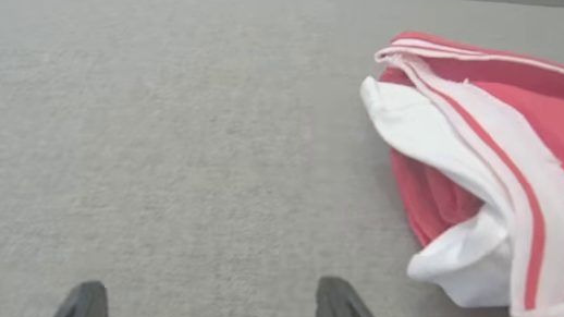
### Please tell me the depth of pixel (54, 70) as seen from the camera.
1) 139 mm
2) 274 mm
2)

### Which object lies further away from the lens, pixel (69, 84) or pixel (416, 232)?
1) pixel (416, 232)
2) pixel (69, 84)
2)

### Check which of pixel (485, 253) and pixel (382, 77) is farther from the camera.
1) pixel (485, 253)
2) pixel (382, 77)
2)

